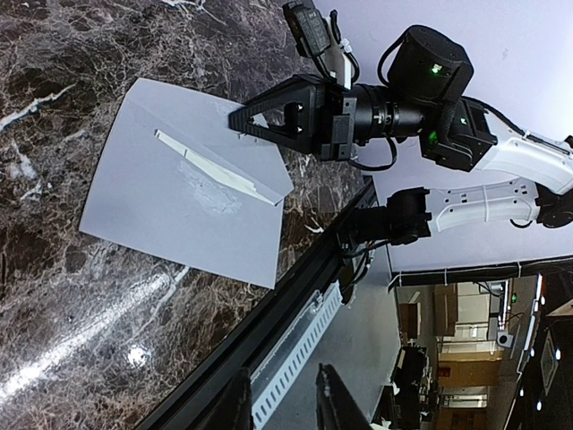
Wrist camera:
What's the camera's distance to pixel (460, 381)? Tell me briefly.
450.6 cm.
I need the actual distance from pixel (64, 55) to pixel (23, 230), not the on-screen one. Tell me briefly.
Straight line: 12.4 cm.
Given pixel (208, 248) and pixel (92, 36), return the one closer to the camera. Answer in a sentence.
Pixel (92, 36) is closer to the camera.
